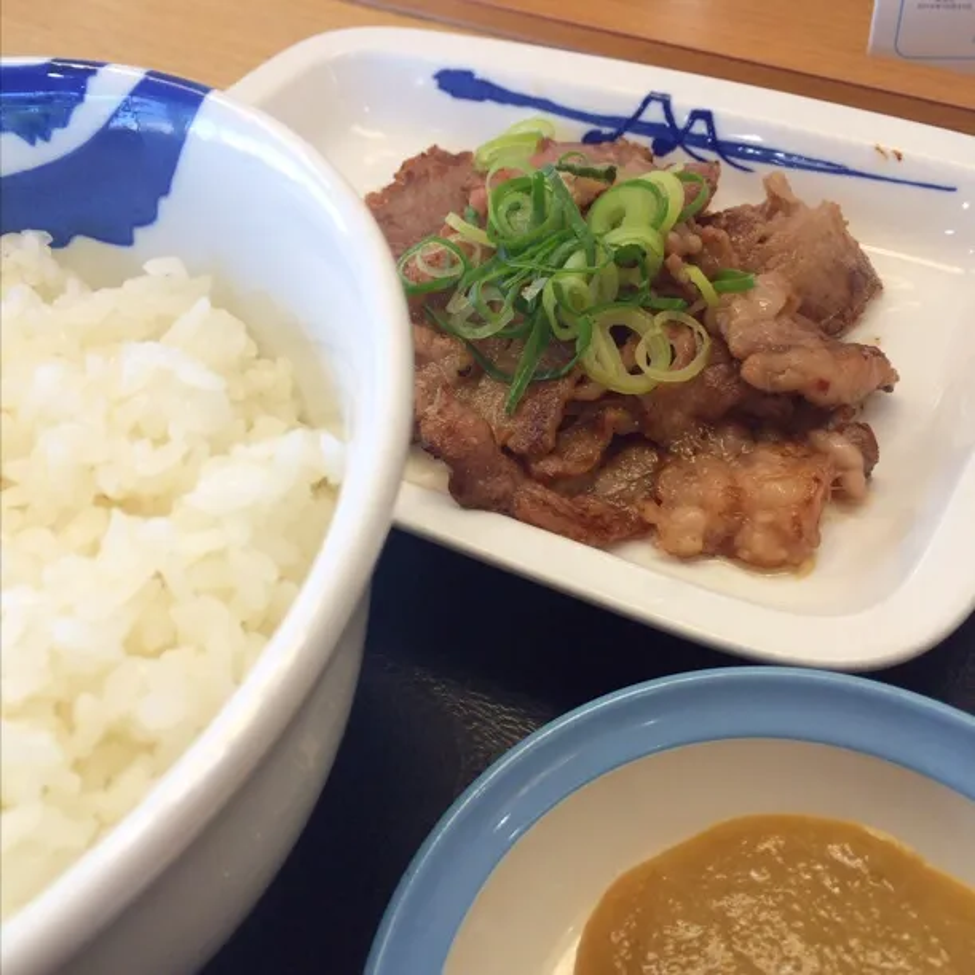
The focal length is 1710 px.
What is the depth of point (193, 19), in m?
0.48
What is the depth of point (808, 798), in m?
0.32
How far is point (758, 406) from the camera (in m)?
0.38
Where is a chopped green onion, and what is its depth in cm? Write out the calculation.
Pixel: (567, 270)
Edge pixels: (420, 241), (752, 286)
Span in the image = √((752 - 420)² + (286 - 241)²) = 335 px
Real span ≈ 7.5 cm
Depth = focal length × real span / span in the image = 1710 × 7.5 / 335 = 38.3 cm
